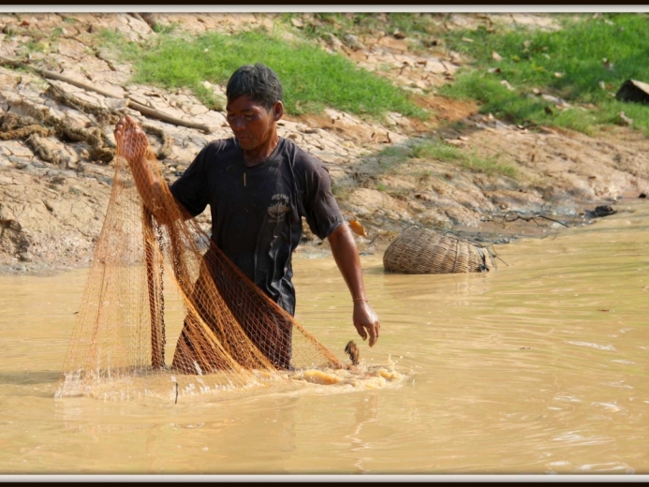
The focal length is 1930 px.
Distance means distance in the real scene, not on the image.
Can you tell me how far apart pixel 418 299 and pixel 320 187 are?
548 cm

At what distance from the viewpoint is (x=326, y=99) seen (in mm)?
24001

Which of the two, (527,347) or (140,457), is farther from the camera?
(527,347)

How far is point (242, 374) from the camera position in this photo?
348 inches

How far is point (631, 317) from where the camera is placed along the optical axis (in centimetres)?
1214

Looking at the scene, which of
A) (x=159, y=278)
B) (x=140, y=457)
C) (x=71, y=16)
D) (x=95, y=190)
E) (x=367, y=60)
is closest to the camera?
(x=140, y=457)

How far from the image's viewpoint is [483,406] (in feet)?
27.4

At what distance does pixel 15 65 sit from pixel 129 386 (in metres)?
12.2

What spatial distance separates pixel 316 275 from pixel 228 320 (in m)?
7.18

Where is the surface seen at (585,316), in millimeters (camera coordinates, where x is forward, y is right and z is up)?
(12378, 1677, -466)

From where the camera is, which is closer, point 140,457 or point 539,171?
point 140,457

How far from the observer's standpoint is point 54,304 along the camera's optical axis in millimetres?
13410

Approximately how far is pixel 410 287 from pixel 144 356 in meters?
5.49

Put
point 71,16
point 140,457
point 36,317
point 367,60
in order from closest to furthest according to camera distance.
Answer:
point 140,457
point 36,317
point 71,16
point 367,60

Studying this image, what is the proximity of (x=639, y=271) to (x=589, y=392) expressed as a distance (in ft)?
22.9

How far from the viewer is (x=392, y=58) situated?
28.7 metres

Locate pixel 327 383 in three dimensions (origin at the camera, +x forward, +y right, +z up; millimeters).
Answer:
(9024, 13, -656)

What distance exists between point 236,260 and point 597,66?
23.9 meters

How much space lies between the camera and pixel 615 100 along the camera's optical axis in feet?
101

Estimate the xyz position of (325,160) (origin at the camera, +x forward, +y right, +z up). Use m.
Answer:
(21.31, 0.01, 0.92)

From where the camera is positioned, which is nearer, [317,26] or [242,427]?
[242,427]

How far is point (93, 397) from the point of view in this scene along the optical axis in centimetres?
856

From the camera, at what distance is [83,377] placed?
888 centimetres
